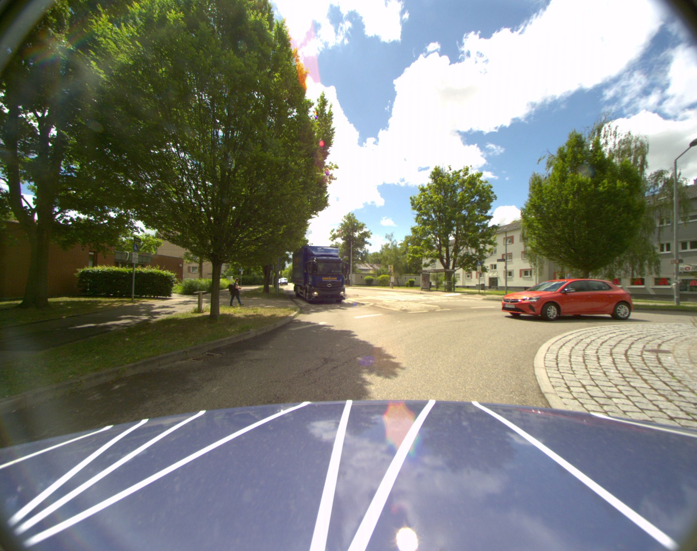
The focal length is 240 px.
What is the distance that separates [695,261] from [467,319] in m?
30.3

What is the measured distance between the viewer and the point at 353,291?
2978 cm

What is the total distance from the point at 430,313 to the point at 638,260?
21.9 meters

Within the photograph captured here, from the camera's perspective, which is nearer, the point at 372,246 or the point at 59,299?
the point at 59,299

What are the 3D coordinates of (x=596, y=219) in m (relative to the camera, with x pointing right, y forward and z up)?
(13.71, 13.59, 3.23)

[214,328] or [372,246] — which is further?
[372,246]

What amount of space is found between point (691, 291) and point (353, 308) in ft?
109

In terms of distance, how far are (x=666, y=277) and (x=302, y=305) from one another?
36.0 metres

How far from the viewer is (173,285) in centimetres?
1516

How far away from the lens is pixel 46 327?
7.17 m

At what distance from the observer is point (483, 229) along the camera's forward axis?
2775 cm

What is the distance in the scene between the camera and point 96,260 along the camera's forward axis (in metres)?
16.0

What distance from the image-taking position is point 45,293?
30.8ft

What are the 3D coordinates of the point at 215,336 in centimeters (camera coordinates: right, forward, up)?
(-366, 667, -159)

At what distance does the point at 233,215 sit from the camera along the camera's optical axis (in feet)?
21.7

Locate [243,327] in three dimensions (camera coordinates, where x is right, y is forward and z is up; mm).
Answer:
(-3378, 7790, -1570)

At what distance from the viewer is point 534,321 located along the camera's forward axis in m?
9.34

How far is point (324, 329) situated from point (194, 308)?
26.0ft

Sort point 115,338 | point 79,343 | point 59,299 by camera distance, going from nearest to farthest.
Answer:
point 79,343 → point 115,338 → point 59,299

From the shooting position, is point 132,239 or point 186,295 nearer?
point 132,239

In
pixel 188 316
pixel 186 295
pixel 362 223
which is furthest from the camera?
pixel 362 223

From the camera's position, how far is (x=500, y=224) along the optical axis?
28490mm

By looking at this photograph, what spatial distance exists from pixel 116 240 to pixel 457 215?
28.6 meters
